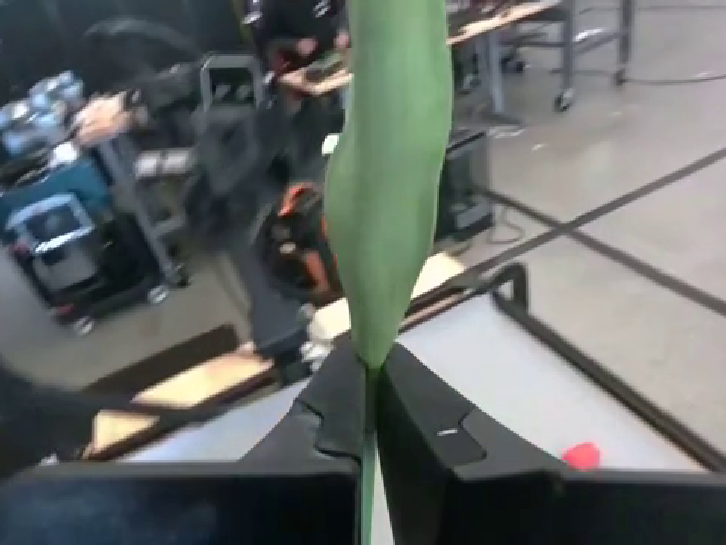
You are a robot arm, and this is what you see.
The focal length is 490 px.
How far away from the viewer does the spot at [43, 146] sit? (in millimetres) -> The spot at [43, 146] sits about 2236 mm away.
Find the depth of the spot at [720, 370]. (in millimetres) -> Its depth is about 1663 mm.
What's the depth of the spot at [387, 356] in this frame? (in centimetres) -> The spot at [387, 356] sits about 9.8 cm away.
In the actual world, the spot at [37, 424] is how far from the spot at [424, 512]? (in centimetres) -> Just about 73.3 cm.
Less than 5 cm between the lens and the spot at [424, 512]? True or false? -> false
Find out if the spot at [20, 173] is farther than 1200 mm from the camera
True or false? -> true
